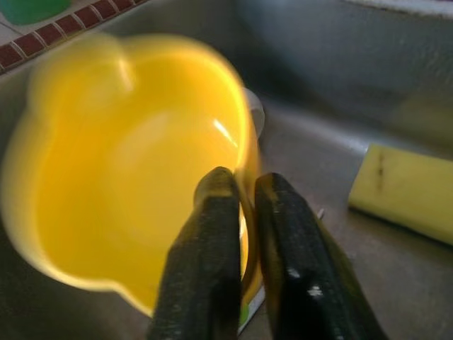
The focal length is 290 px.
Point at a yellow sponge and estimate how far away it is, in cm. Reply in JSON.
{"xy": [408, 188], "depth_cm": 24.2}
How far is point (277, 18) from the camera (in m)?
0.28
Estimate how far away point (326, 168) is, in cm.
30.4
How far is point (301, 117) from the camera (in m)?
0.33
